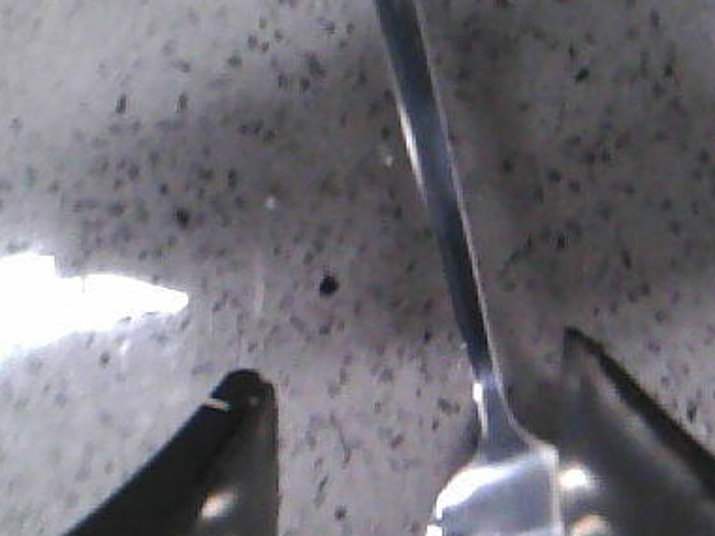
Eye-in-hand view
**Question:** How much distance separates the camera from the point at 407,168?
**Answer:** Estimated at 15.6cm.

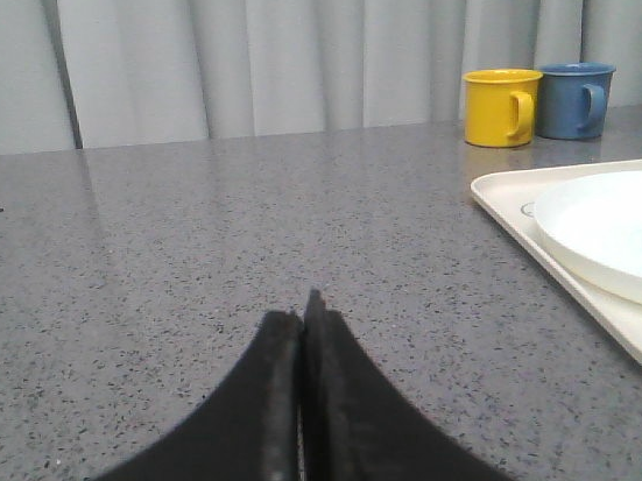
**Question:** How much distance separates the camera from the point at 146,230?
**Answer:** Estimated at 44.2cm.

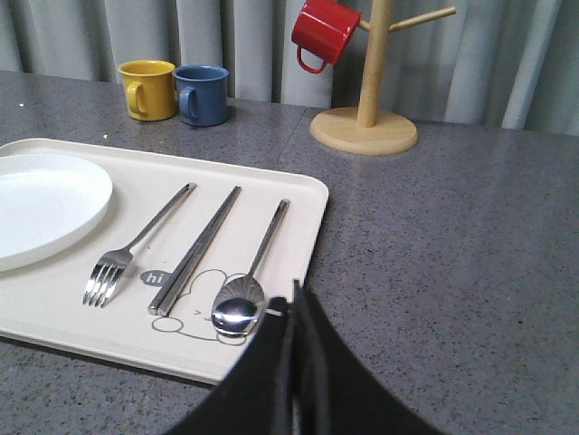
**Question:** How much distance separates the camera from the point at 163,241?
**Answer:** Estimated at 39.4cm.

